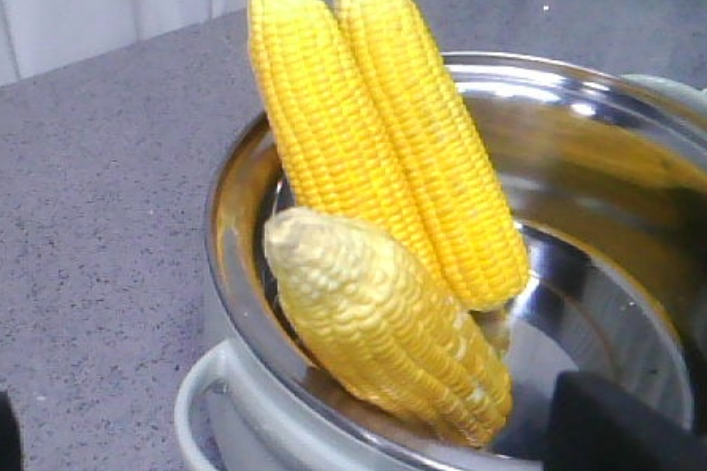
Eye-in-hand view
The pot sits 11.9 inches from the gripper's fingertips.
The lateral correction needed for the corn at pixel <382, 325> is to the right.
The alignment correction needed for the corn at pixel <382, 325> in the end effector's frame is 1.1 inches right and 1.2 inches down.
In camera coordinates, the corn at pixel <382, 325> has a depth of 8.4 inches.
